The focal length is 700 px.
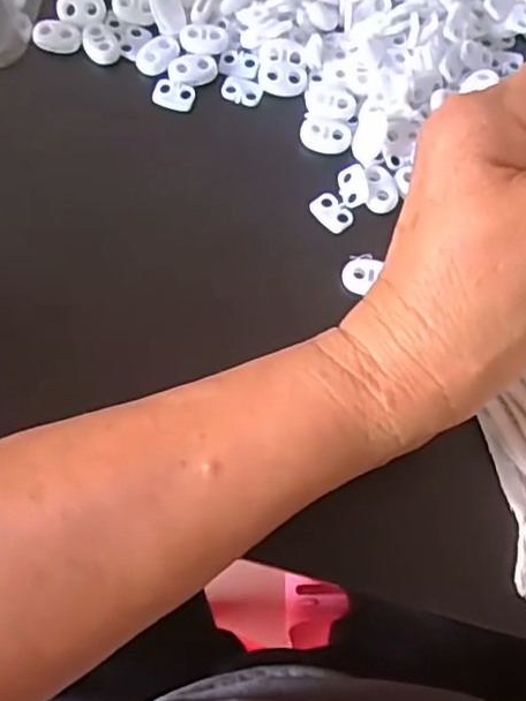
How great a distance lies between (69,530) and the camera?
19.9cm

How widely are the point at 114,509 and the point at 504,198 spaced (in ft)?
0.454

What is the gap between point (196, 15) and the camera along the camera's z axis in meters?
0.327

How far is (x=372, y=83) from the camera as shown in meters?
0.316

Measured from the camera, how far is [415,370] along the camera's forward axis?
0.197 meters

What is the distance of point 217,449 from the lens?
0.201 meters

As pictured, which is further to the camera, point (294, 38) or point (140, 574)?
point (294, 38)

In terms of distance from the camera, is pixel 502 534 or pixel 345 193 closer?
pixel 502 534

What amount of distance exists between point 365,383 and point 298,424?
23mm

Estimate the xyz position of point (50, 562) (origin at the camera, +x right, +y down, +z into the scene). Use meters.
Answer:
(-0.060, 0.060, 0.198)

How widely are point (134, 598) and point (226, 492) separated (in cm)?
4.2

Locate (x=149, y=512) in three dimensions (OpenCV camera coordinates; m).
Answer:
(-0.033, 0.046, 0.200)

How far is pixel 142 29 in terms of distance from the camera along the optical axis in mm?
333

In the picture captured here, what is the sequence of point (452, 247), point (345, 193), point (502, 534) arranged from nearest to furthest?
point (452, 247) < point (502, 534) < point (345, 193)

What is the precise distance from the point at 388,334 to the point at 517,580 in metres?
0.114

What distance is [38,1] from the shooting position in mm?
330

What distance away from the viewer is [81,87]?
1.112 feet

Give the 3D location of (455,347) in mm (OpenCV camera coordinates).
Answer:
(53, -1, 193)

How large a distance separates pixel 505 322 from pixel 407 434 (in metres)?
0.043

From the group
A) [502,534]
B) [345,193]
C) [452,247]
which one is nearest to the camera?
[452,247]

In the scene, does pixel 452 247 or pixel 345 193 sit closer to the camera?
pixel 452 247

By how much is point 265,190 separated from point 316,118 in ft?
0.209

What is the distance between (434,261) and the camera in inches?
7.67
